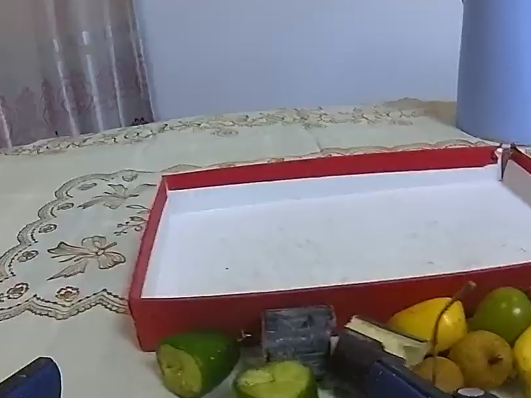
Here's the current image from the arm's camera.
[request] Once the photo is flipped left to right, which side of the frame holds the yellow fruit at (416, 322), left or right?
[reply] Left
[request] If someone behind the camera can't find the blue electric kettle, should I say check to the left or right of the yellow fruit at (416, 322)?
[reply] Right
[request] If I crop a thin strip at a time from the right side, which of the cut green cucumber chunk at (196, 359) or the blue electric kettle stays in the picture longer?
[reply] The cut green cucumber chunk
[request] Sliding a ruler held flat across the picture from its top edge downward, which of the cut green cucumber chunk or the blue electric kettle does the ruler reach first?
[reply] The blue electric kettle
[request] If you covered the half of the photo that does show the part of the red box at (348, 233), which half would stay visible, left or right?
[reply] Left
